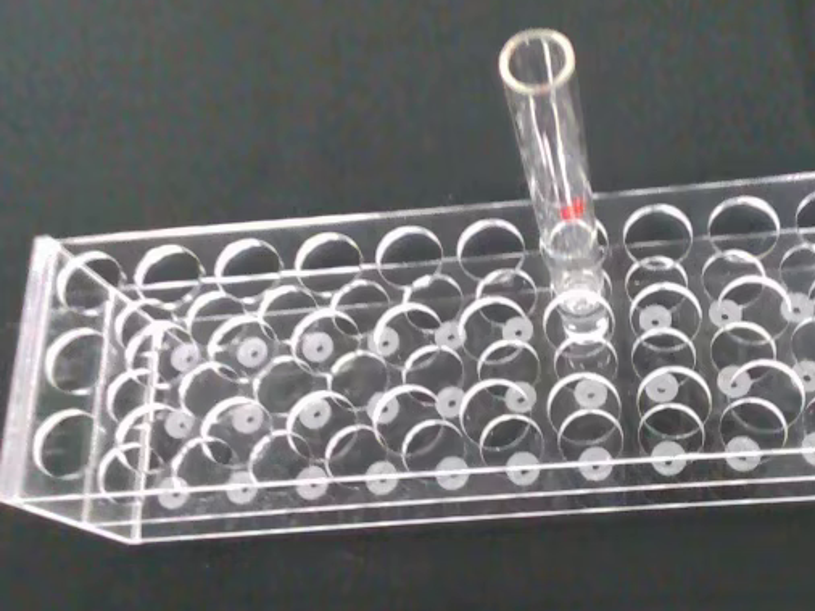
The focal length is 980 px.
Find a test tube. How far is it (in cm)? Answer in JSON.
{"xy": [538, 60], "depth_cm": 21.1}
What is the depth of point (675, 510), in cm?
31.5
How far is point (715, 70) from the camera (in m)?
0.373
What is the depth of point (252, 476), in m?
0.332
